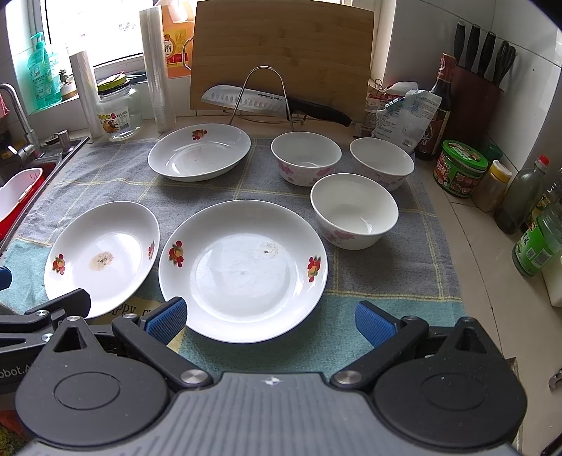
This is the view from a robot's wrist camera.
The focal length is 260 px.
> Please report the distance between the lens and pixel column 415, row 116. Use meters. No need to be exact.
0.42 m
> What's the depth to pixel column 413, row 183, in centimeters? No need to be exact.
43 cm
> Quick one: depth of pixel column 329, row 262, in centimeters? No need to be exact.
31 cm
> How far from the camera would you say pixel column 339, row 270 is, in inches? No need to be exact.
12 in
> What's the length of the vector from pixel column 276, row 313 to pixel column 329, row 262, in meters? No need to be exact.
0.10 m
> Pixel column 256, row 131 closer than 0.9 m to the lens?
yes
